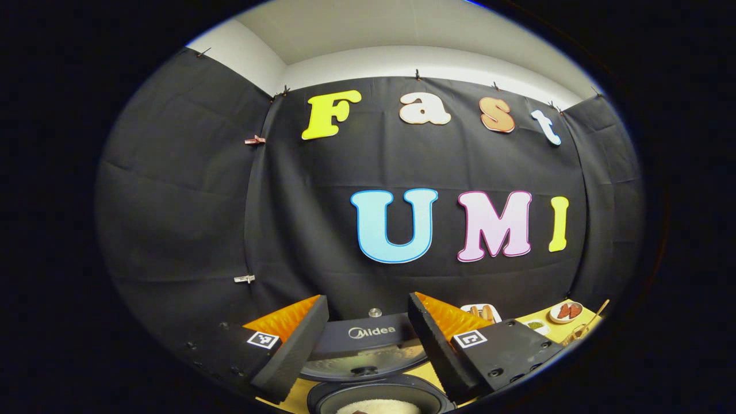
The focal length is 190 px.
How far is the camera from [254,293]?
0.635m

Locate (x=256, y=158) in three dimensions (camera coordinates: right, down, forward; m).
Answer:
(-0.562, -0.301, 0.769)

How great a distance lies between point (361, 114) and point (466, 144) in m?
0.509

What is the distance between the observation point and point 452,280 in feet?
1.939

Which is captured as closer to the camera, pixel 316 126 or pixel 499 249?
pixel 499 249

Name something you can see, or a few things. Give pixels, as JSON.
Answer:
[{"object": "inner pot", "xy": [379, 399]}]

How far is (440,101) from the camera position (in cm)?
69.2

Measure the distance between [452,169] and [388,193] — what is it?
0.281 m

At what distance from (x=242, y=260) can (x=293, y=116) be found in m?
0.868

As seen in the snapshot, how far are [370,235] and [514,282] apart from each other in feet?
2.193

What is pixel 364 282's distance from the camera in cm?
65.1

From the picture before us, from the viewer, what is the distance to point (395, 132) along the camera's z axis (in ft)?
2.388

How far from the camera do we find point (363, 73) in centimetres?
78.0

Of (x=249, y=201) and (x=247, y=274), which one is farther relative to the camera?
(x=249, y=201)

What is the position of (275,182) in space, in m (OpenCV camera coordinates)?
(-0.425, -0.148, 0.760)

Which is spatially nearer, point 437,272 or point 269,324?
point 269,324

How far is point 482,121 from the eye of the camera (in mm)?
644

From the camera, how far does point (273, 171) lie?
0.767 m
